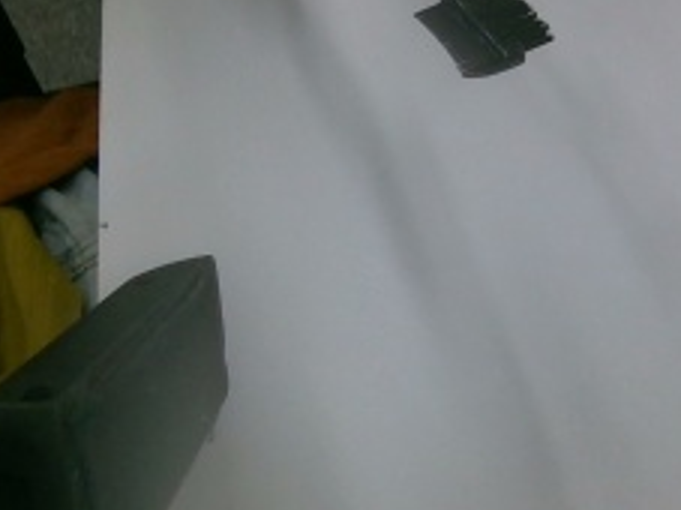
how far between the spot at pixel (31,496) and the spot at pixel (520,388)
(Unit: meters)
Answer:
0.148 meters
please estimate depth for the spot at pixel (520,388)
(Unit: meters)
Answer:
0.188 meters
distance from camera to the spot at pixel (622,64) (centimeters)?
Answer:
23.2 centimeters
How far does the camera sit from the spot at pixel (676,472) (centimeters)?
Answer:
17.0 centimeters
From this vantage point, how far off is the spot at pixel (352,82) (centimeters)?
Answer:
24.7 centimeters
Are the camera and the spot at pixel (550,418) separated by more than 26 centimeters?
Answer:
no
